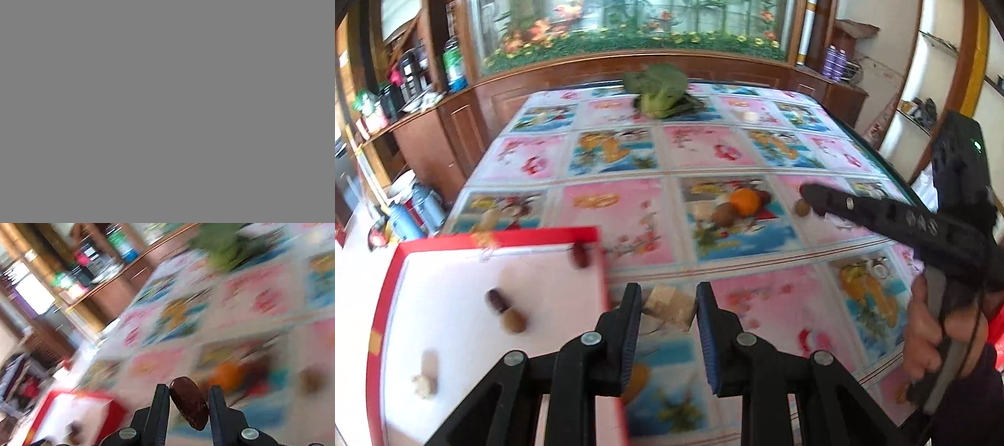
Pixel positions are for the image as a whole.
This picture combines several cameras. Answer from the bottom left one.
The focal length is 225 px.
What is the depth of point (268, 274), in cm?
32.7
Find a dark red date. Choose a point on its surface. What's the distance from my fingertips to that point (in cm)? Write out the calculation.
Where the fingertips would meet: at (190, 394), depth ~ 12.9 cm
Dark red date: at (189, 403), depth ~ 11.8 cm
Ahead = object depth - fingertip depth = 11.8 - 12.9 = -1.1 cm
Right of the fingertips ~ -0.1 cm
Down from the fingertips ~ 0.2 cm
Distance = sqrt(ahead**2 + right**2 + down**2) = sqrt((-1.1)**2 + (-0.1)**2 + 0.2**2) = 1.1 cm
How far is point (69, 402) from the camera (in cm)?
39.8
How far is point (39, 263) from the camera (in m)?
1.732
